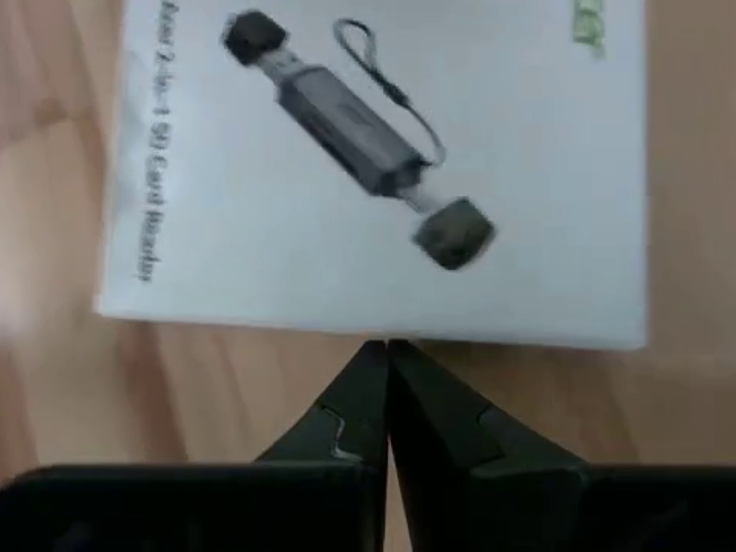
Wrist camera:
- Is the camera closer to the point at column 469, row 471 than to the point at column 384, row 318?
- yes
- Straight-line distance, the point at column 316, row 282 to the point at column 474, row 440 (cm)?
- 5.8 cm
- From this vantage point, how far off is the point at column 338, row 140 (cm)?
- 11.4 cm
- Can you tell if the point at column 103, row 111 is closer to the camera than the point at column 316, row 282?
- no
